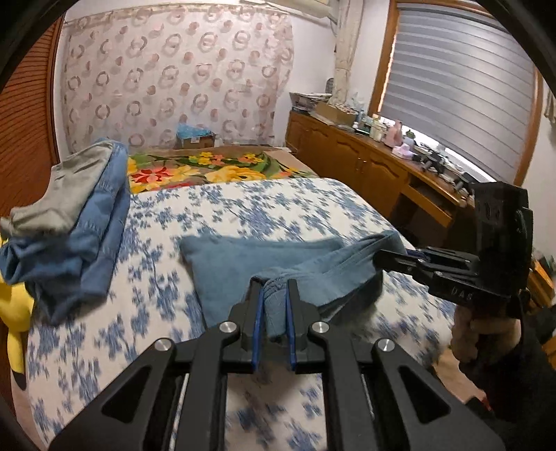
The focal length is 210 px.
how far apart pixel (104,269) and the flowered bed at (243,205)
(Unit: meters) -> Around 0.263 metres
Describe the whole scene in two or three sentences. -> A black gripper reaches over a bed covered with a white and blue patterned sheet, where a blue-grey garment is lying spread out. Folded clothes are stacked on the left side of the bed, and a patterned curtain hangs behind it. On the right, a wooden cabinet with assorted items on top stands near a window with closed blinds.
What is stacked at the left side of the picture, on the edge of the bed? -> Folded clothes
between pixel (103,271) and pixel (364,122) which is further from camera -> Pixel (364,122)
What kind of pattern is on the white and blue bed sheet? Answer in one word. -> Floral
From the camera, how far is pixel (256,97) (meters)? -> Around 1.797 metres
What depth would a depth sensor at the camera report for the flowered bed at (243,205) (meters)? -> Around 0.389 metres
